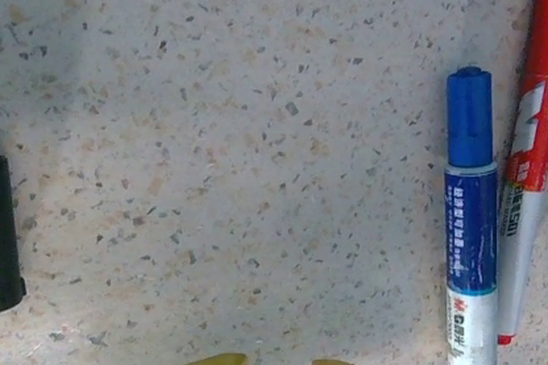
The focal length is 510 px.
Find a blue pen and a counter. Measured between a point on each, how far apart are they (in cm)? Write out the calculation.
Blue pen: pixel (468, 239), depth ≈ 19.2 cm
Counter: pixel (244, 81), depth ≈ 15.3 cm
Difference in the image plane ≈ 9.6 cm
Depth difference = 19.2 − 15.3 = 3.9 cm
Distance = √(difference in the image plane² + depth difference²) = √(9.6² + 3.9²) = 10.4 cm
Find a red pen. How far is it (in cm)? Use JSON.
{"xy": [536, 133], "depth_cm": 19.8}
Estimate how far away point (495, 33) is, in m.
0.19
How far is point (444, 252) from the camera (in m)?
0.21
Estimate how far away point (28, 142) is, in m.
0.13
